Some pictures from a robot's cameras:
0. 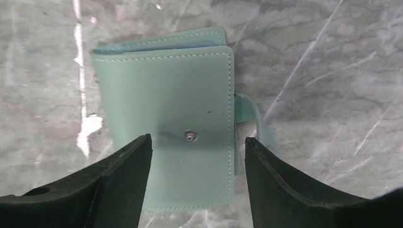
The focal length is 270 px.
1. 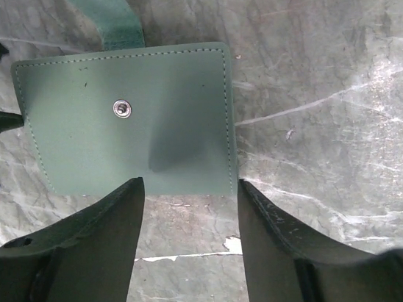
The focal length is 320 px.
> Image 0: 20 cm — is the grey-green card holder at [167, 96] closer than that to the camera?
yes
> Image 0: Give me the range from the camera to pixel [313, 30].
15.8 cm
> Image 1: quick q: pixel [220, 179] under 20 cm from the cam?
yes
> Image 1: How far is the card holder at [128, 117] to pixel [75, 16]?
5.8 cm
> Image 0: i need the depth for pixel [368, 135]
19.2 cm
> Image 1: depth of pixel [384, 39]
13.8 cm
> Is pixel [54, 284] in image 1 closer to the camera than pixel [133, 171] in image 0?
yes
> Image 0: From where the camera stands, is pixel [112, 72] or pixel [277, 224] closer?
pixel [277, 224]
